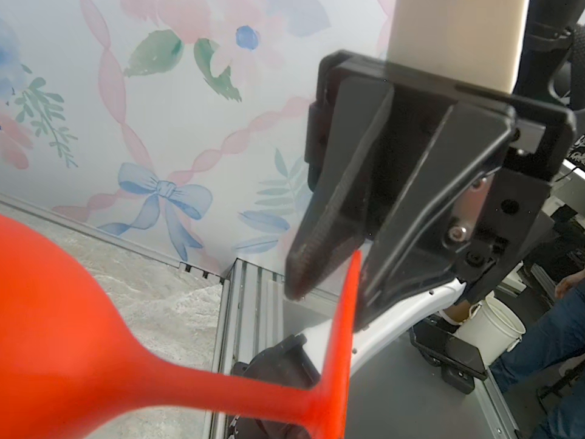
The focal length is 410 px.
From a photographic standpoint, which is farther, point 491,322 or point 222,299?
point 491,322

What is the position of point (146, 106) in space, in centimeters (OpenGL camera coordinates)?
(-20.4, 14.8, -58.6)

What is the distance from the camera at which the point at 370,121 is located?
0.144m

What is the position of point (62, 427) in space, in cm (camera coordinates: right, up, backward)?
(-5.4, -4.6, -9.9)

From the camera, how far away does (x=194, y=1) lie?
0.515 m

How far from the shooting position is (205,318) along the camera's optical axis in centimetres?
59.1

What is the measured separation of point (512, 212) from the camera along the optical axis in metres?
0.167

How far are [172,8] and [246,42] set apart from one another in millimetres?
96

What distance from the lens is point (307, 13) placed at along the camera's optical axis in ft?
1.712

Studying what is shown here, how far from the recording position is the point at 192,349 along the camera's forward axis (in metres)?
0.543

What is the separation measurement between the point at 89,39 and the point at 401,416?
0.668 m

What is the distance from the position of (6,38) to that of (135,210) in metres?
0.266

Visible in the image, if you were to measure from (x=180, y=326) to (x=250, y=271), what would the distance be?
18.4 centimetres

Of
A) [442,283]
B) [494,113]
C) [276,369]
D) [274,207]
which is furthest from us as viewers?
[274,207]

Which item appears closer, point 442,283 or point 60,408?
point 60,408

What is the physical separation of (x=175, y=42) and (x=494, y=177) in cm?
48.6

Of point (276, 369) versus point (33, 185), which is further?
point (33, 185)

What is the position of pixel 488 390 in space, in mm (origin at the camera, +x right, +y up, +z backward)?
(391, -317, -788)

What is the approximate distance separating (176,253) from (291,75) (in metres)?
0.352

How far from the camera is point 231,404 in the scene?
103 mm

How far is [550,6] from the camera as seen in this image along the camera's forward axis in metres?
0.178

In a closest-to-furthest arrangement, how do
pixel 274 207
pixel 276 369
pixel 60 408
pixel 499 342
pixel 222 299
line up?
1. pixel 60 408
2. pixel 276 369
3. pixel 222 299
4. pixel 274 207
5. pixel 499 342

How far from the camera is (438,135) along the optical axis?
13.7 cm
